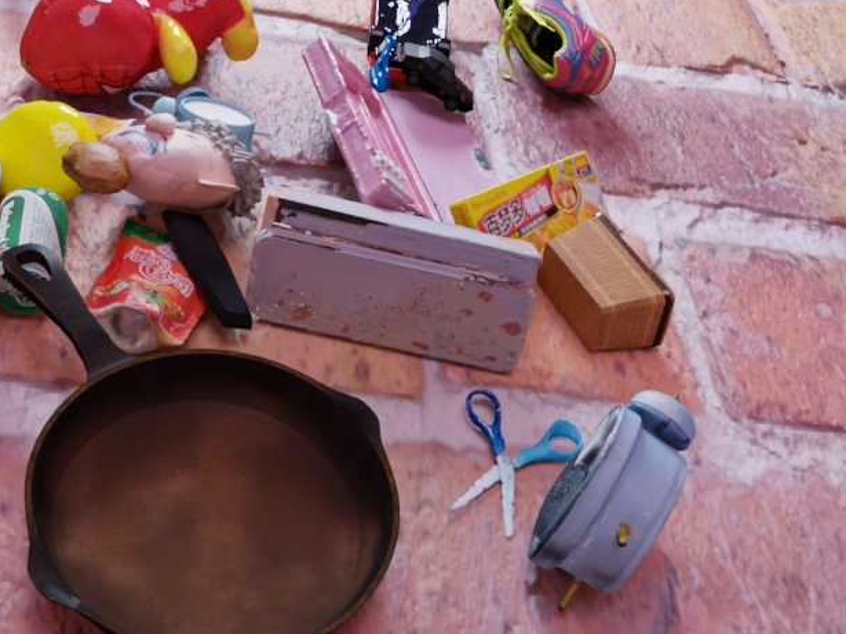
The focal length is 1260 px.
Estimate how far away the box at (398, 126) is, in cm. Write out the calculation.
Endpoints: (307, 70), (498, 179)
Real size ≈ 19.7 cm
Size in the image = √((498 − 307)² + (179 − 70)²) = 220 px
Depth = focal length × real size / size in the image = 1260 × 19.7 / 220 = 112.8 cm
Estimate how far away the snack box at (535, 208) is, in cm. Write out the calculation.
Endpoints: (453, 221), (592, 166)
Real size ≈ 12.7 cm
Size in the image = √((592 − 453)² + (221 − 166)²) = 149 px
Depth = focal length × real size / size in the image = 1260 × 12.7 / 149 = 107.4 cm
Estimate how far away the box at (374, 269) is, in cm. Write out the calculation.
Endpoints: (252, 250), (533, 310)
Real size ≈ 22.2 cm
Size in the image = √((533 − 252)² + (310 − 250)²) = 287 px
Depth = focal length × real size / size in the image = 1260 × 22.2 / 287 = 97.5 cm
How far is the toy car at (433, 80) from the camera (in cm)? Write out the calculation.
Endpoints: (394, 50), (473, 100)
Real size ≈ 8.8 cm
Size in the image = √((473 − 394)² + (100 − 50)²) = 93 px
Depth = focal length × real size / size in the image = 1260 × 8.8 / 93 = 119.2 cm
